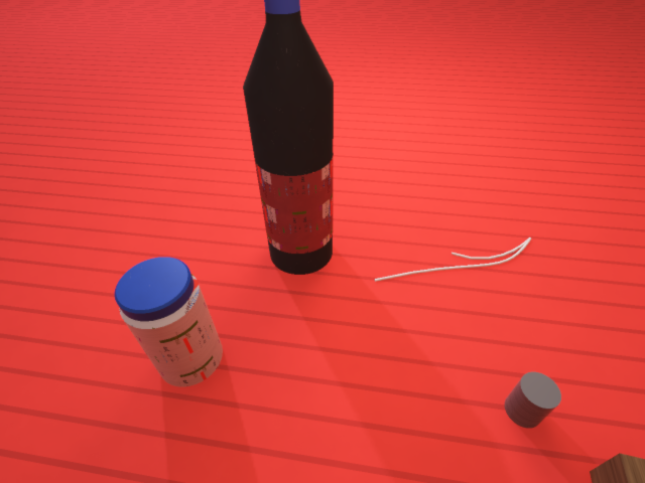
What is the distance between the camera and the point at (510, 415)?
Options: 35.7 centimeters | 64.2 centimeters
35.7 centimeters

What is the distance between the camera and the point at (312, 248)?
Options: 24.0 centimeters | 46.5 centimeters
46.5 centimeters

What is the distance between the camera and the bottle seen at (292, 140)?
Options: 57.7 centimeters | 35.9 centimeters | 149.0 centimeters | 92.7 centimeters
35.9 centimeters

